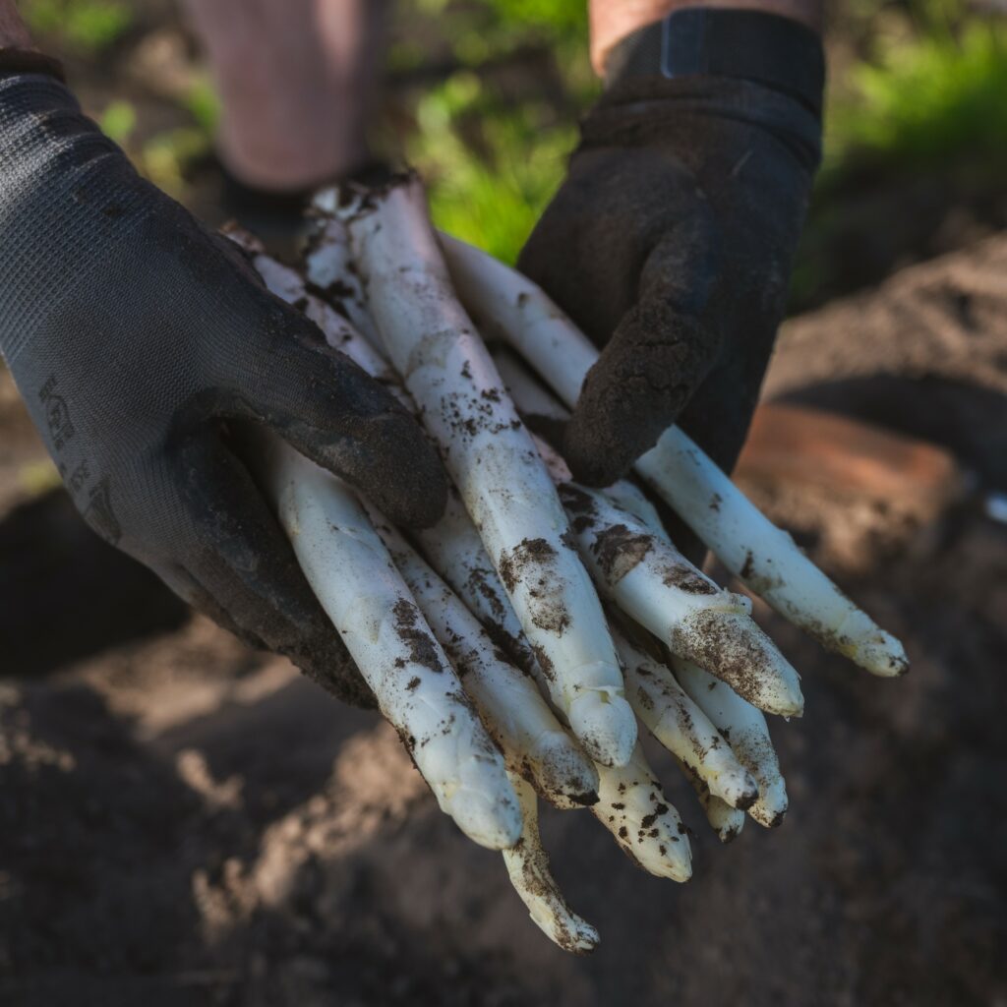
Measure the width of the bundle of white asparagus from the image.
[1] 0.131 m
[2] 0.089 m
1
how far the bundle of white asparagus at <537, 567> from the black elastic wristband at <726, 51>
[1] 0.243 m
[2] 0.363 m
1
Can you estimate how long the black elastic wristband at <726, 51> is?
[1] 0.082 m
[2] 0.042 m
1
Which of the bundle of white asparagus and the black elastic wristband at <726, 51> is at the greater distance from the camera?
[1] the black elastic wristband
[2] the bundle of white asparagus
1
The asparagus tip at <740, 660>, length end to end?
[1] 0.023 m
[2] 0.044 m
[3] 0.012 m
2
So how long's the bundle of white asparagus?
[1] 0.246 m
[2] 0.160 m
1
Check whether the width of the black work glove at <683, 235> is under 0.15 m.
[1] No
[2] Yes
2
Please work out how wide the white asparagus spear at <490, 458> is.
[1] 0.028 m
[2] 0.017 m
1
